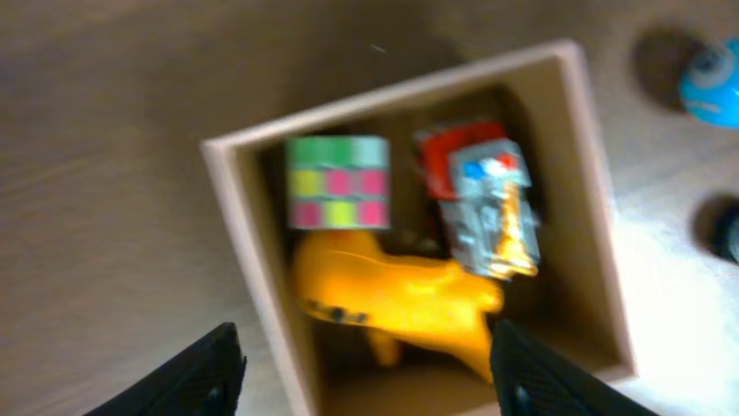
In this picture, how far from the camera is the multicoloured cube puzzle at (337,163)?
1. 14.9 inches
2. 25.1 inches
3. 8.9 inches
3
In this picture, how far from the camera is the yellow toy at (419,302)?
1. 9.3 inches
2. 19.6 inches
1
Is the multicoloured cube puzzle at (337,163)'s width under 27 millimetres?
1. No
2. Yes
1
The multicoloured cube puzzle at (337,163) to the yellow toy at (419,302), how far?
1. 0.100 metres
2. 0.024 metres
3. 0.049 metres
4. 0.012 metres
1
